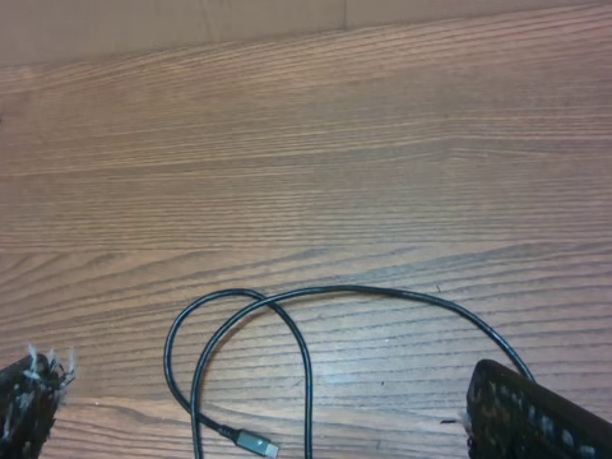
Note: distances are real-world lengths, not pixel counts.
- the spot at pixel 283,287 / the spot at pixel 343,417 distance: 10 cm.
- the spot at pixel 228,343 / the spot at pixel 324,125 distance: 22 cm.
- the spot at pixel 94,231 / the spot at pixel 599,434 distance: 38 cm.
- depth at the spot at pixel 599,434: 7 cm.
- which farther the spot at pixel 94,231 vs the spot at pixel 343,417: The spot at pixel 94,231.
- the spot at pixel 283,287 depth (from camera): 33 cm.
